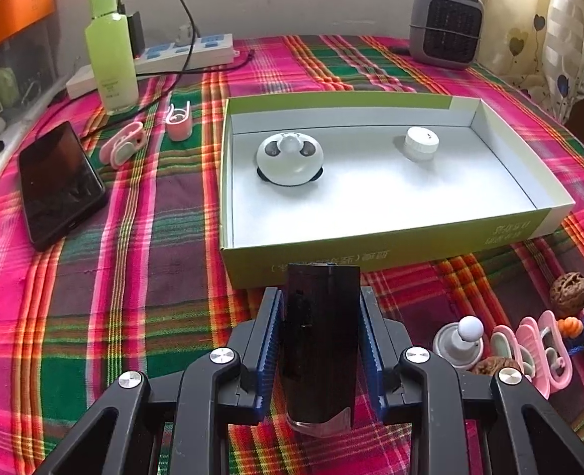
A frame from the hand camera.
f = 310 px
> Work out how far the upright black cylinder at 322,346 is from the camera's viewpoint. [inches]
Approximately 4.0 inches
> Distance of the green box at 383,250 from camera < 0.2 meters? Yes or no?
Yes
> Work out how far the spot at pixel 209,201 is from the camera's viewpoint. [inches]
Approximately 7.9 inches
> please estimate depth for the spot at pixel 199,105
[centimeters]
Approximately 28.5 centimeters
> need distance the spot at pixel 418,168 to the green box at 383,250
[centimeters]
Approximately 10.7 centimeters
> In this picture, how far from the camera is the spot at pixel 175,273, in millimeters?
Approximately 166 millimeters
